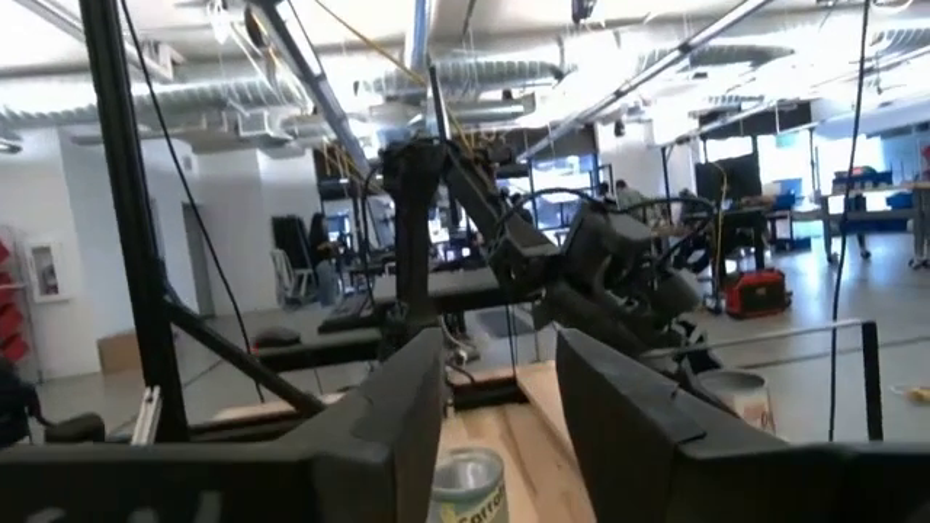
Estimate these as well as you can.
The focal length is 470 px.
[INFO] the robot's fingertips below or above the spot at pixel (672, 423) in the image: Above.
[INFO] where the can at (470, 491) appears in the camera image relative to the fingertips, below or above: Below.
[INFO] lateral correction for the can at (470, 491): Left 6 millimetres.
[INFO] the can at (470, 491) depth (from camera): 338 millimetres.
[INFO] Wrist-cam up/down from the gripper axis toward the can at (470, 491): Down.
